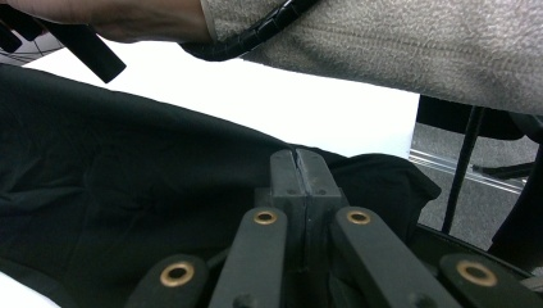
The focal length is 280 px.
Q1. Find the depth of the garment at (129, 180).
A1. 0.253m

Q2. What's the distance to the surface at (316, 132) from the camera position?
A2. 0.336m

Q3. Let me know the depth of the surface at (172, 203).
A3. 0.250m

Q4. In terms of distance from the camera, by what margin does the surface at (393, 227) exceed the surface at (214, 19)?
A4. 0.090m

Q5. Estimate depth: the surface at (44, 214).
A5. 0.240m

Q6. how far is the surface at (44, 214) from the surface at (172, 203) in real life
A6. 0.110m

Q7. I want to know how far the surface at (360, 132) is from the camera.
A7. 0.339m

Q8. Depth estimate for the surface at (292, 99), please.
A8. 0.381m

